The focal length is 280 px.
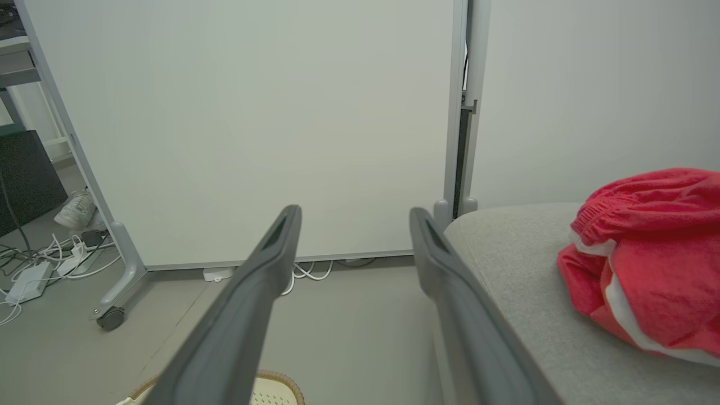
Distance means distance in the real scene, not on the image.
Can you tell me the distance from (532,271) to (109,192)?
1023 millimetres

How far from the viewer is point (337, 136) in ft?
2.280

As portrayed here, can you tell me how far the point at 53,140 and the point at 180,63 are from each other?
2300 mm

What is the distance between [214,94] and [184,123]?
0.112 metres

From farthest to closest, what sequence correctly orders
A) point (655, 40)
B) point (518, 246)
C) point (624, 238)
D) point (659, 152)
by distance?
point (659, 152) > point (655, 40) > point (518, 246) > point (624, 238)

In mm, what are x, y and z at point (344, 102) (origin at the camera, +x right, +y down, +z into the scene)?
(-33, -236, 659)

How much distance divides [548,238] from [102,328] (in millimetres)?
1103

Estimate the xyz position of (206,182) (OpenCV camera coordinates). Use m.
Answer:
(-0.416, -0.049, 0.749)

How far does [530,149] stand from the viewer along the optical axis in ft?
2.313

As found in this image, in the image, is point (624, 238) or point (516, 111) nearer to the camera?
point (624, 238)

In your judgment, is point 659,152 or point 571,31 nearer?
point 571,31

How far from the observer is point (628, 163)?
2.325 feet

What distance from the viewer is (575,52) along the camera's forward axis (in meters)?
0.600

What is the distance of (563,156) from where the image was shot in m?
0.710

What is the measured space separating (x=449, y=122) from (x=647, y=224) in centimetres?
52.7

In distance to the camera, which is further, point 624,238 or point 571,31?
point 571,31

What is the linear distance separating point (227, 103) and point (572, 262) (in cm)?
72.2

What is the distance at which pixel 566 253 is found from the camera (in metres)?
0.273

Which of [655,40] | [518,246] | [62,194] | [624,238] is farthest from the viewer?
[62,194]

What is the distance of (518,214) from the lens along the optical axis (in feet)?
1.474

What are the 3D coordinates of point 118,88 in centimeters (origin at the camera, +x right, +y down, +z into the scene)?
(-58.0, -27.3, 64.4)

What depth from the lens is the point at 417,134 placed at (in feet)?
2.272

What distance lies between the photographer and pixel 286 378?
0.432 m
